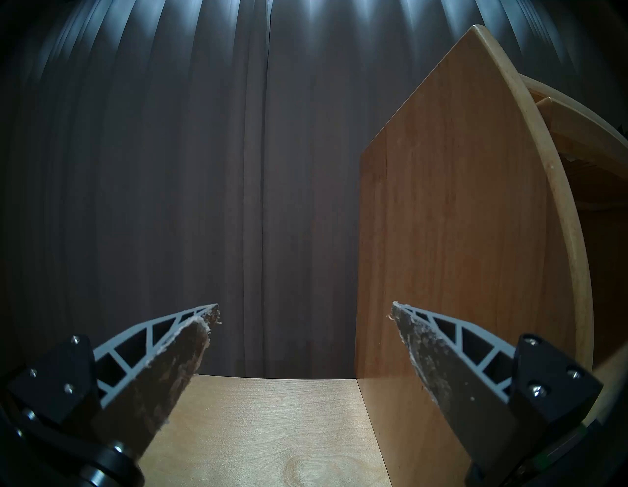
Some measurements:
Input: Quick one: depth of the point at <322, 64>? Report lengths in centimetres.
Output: 93.4
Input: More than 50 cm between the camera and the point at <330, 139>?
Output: Yes.
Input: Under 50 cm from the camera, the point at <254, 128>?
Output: No.
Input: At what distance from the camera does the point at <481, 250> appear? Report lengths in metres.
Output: 0.125
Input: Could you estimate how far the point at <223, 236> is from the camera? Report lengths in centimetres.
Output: 91.9
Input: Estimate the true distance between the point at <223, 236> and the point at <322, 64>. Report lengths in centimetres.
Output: 82.7
